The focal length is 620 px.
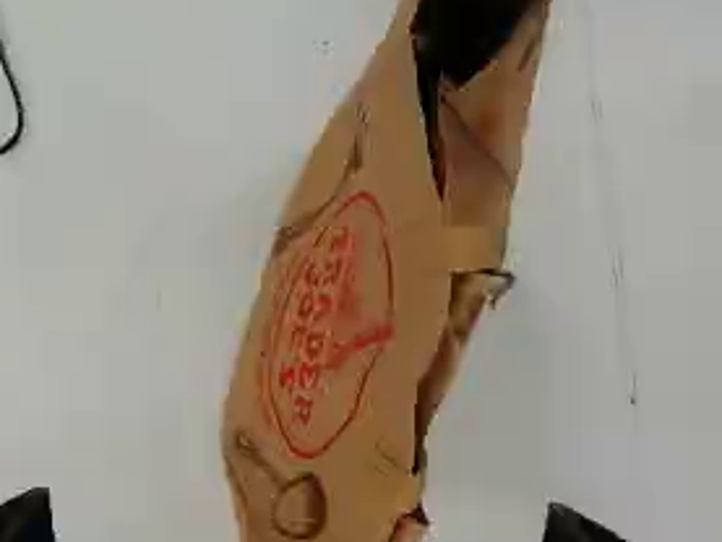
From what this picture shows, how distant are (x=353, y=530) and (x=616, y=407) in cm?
39.6

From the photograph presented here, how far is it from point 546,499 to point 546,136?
0.347 metres

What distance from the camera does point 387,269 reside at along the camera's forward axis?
14.13 inches

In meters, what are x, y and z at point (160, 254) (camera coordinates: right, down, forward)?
(-0.200, -0.018, 0.606)

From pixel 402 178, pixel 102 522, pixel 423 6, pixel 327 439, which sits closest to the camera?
pixel 423 6

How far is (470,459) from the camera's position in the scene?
0.613 meters

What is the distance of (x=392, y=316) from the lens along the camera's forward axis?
341 millimetres

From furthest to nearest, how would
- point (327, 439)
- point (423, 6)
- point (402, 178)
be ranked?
point (327, 439)
point (402, 178)
point (423, 6)

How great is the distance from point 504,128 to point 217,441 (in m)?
0.433

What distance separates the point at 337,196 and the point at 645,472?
41.7 centimetres

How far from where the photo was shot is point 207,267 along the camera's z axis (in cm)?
60.8

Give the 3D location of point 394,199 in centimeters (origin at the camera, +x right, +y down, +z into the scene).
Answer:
(1.6, -3.7, 34.6)

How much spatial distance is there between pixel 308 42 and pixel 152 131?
6.60 inches

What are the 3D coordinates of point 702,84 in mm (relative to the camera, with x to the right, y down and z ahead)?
(301, -162, 625)

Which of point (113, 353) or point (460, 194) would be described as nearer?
point (460, 194)

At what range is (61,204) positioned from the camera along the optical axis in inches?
23.73

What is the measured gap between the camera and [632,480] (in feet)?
2.029

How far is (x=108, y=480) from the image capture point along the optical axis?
23.66 inches

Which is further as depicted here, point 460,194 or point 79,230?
point 79,230

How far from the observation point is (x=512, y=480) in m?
0.614

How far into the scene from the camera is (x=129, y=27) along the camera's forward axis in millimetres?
607

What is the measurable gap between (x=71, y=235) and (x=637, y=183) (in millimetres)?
539

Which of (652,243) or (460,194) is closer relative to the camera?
(460,194)
